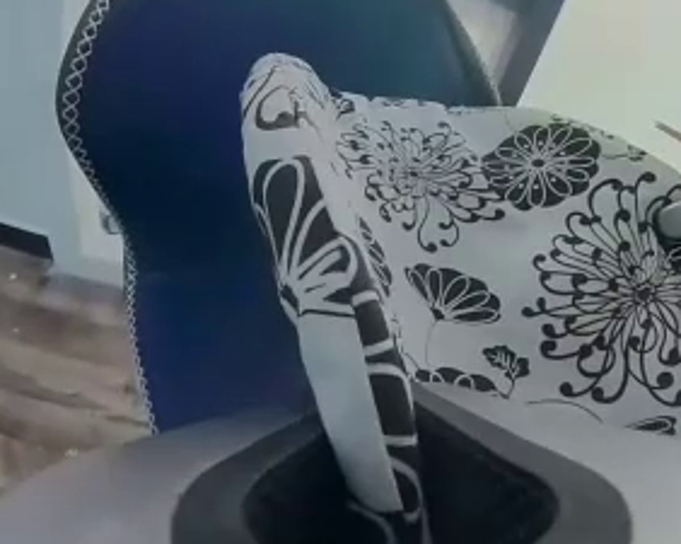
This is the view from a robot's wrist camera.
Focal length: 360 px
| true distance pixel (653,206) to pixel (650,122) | 44.8 inches |
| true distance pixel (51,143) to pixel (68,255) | 11.2 inches |
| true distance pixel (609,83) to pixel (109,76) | 46.8 inches |
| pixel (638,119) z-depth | 34.6 inches |
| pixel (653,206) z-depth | 7.8 inches |
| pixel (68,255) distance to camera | 30.5 inches |
